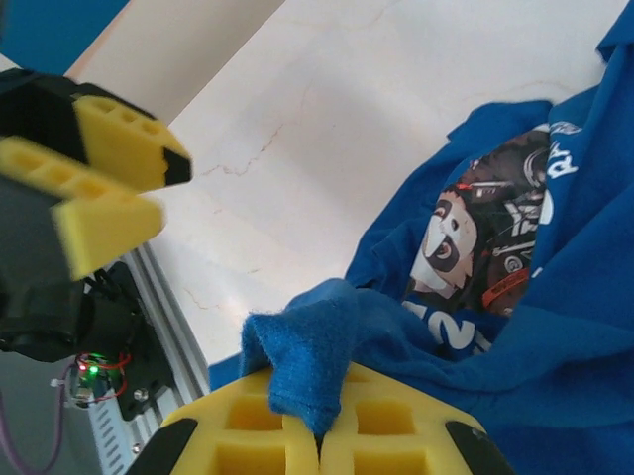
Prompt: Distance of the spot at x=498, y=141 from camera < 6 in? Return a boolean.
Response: false

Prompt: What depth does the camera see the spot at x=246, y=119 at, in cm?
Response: 51.1 cm

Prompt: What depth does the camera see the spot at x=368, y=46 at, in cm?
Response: 45.6 cm

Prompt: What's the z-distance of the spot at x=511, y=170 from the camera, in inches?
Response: 10.8 in

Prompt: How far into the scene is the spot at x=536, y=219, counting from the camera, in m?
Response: 0.262 m

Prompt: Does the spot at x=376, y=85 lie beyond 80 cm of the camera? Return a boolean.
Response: false

